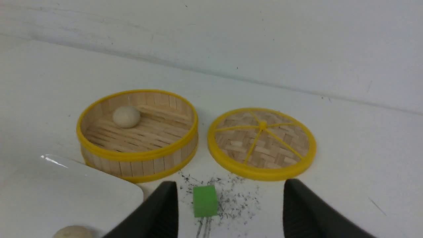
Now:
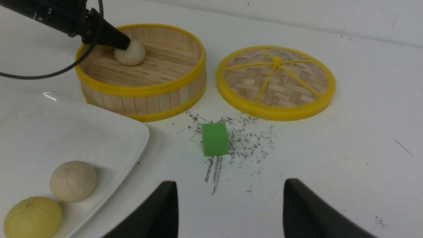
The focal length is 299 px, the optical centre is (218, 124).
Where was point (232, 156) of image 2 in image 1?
[220, 217]
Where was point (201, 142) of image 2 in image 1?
[191, 203]
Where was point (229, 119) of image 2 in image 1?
[218, 179]
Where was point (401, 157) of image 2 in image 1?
[376, 218]
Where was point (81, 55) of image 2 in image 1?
[82, 119]
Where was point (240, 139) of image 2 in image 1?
[228, 200]
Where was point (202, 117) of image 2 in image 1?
[193, 178]
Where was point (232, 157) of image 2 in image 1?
[221, 218]
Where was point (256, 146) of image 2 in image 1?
[243, 206]
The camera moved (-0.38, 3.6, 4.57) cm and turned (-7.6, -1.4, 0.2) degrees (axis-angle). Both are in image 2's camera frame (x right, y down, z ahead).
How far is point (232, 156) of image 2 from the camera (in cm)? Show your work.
Same point in image 1: (220, 217)
Lens distortion: small
Without the rotation = (220, 217) rotated by (7.6, 1.4, -0.2) degrees = (227, 175)
Disparity in y = 175 − 156 = 19 px
Pixels from centre = 175 − 124 = 51 px
Depth = (focal length × move down − pixels from centre × move ahead) ÷ disparity = (299 × 3.6 − 51 × 4.57) ÷ 19 = (1076.4 − 233.07) ÷ 19 = 843.33 ÷ 19 = 44.4 cm
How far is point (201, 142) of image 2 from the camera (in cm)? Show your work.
Same point in image 1: (191, 203)
Lens distortion: small
Without the rotation = (191, 203) rotated by (7.6, 1.4, -0.2) degrees = (199, 162)
Disparity in y = 162 − 142 = 20 px
Pixels from centre = 162 − 124 = 38 px
Depth = (focal length × move down − pixels from centre × move ahead) ÷ disparity = (299 × 3.6 − 38 × 4.57) ÷ 20 = (1076.4 − 173.66) ÷ 20 = 902.74 ÷ 20 = 45.1 cm
